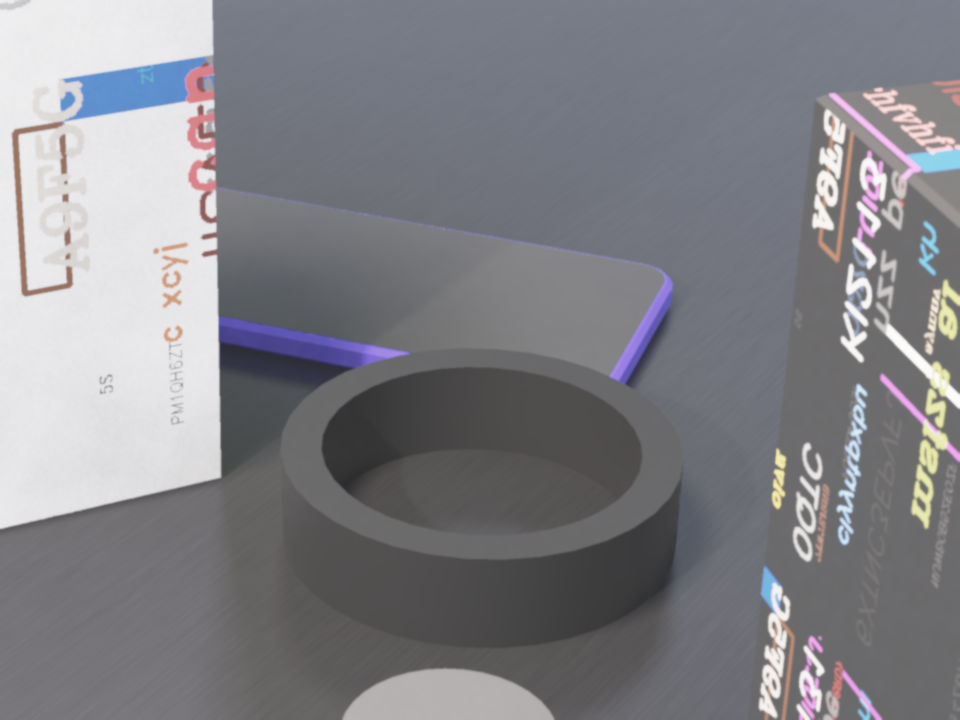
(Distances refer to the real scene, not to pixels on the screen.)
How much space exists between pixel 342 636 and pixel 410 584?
0.83 inches

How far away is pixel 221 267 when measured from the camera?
707mm

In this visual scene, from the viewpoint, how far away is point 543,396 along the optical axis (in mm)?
632

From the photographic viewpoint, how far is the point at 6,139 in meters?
0.557

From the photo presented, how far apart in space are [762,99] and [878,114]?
0.565 meters

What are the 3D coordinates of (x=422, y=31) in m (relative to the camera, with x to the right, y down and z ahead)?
(-0.020, -0.115, 0.885)

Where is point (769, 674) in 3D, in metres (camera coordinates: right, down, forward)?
(0.037, 0.040, 0.324)

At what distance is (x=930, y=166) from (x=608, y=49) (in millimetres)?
611

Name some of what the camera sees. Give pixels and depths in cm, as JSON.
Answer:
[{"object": "phone", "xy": [419, 290], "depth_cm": 70.0}]

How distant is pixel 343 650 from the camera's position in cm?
56.6

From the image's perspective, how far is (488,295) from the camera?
698mm

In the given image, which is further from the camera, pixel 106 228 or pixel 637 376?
pixel 637 376

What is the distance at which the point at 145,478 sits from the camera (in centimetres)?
61.6

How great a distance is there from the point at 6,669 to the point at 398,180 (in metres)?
0.267

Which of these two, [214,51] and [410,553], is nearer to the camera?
[410,553]

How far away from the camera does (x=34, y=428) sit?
0.594 m

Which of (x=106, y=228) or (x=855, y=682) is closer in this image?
(x=855, y=682)

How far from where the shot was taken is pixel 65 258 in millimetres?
577
